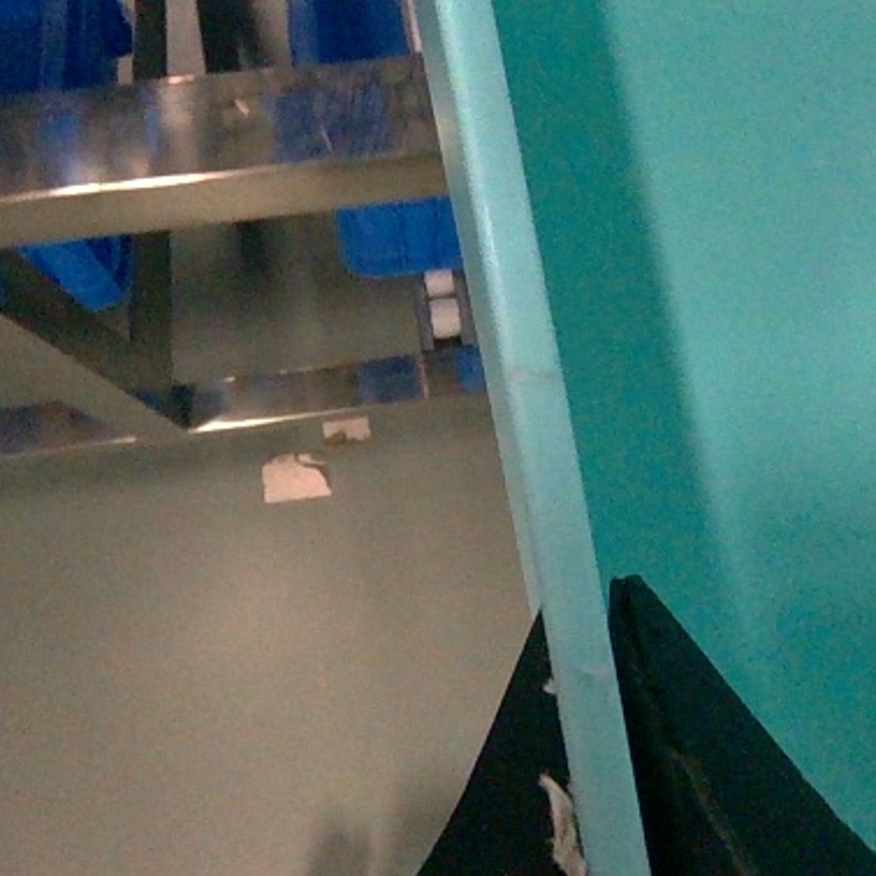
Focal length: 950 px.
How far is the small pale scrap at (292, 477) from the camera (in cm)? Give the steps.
Actual size: about 5.6 cm
Opposite edges: (264, 481), (324, 473)
Size in pixels = sqrt((324 - 264)^2 + (481 - 473)^2) = 61 px
Depth = focal length * actual size / size in pixels = 950 * 5.6 / 61 = 87.2 cm
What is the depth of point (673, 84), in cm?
16.7
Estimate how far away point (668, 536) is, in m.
0.160
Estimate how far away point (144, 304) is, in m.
0.685
